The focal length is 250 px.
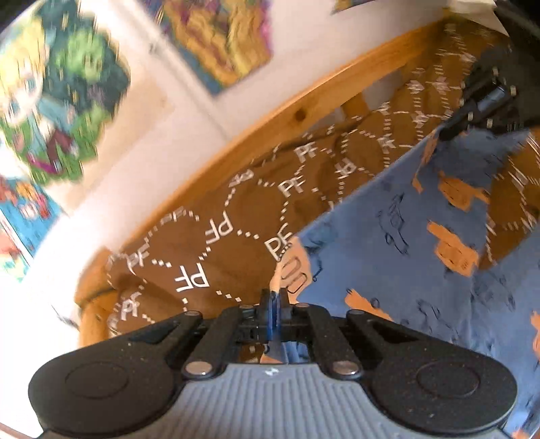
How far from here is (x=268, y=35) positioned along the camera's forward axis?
33.0cm

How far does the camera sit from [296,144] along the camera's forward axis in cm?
35.6

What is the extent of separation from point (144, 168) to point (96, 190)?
0.328 ft

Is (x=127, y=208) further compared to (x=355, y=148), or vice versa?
(x=127, y=208)

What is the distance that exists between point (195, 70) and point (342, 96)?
249 mm

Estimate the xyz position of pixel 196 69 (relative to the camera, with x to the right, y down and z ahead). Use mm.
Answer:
(-123, -264, 322)

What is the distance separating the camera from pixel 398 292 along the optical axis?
0.236 metres

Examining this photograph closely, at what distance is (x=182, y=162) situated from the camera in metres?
0.401

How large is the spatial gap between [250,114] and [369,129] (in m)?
0.203

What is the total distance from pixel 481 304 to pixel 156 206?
51.4 centimetres

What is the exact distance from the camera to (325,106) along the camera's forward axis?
1.227 feet

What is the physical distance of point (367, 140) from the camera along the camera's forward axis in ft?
1.169

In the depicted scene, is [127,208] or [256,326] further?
[127,208]

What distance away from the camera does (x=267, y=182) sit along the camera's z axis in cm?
31.1

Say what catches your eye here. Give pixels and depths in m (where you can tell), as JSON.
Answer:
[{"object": "pants", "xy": [388, 243], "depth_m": 0.246}, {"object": "bedspread", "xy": [203, 243], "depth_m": 0.270}, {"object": "posters", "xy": [64, 101]}, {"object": "wooden rail", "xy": [304, 101], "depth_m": 0.358}]

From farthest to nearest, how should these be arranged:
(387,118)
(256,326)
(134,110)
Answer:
(387,118) → (134,110) → (256,326)

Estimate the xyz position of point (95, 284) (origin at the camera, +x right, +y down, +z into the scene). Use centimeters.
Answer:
(-29.8, 8.1, 33.7)

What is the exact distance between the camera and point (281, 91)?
397mm
